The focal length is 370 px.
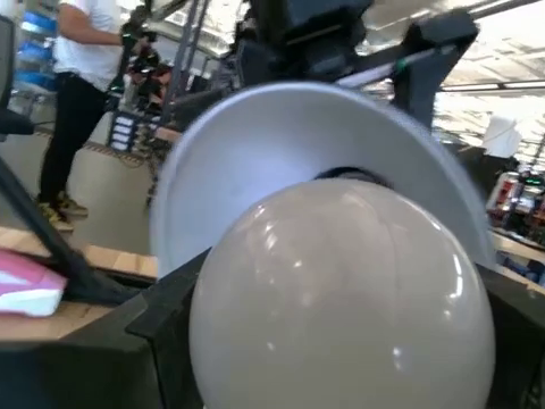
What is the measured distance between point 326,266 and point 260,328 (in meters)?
0.018

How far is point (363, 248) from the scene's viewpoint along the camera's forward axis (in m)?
0.074

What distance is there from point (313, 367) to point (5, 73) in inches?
118.06

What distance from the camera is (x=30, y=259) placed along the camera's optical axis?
0.466 m

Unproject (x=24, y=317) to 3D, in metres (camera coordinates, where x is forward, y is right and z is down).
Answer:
(0.427, -0.283, 0.129)

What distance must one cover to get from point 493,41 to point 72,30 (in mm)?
4249

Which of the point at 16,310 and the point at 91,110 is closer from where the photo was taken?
the point at 16,310

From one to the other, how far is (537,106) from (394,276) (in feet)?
17.795

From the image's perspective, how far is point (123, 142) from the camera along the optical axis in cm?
190.1

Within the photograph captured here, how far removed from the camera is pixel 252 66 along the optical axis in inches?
8.57

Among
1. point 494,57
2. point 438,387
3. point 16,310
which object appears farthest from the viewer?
point 494,57

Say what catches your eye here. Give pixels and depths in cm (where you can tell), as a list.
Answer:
- lamp shade (308, 149)
- lightbulb (342, 307): 7.0 cm

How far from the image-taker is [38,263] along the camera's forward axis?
1.523 feet

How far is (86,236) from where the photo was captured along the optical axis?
2243mm

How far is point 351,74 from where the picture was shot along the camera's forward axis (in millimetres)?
214

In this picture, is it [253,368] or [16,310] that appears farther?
[16,310]

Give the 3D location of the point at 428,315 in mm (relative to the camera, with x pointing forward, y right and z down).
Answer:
(70, 30, 21)

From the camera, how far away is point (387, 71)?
0.704 ft
